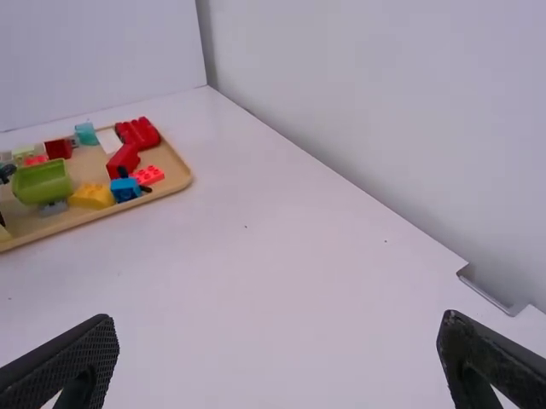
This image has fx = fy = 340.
In which direction and by how much should the end effector translate sideways to align with the yellow block at <91, 195>? Report lengths in m. Return JSON. Count left as positive.
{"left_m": 0.25}
gripper pushed 0.5 m where it points... still short of the yellow block at <91, 195>? Return JSON.
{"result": false}
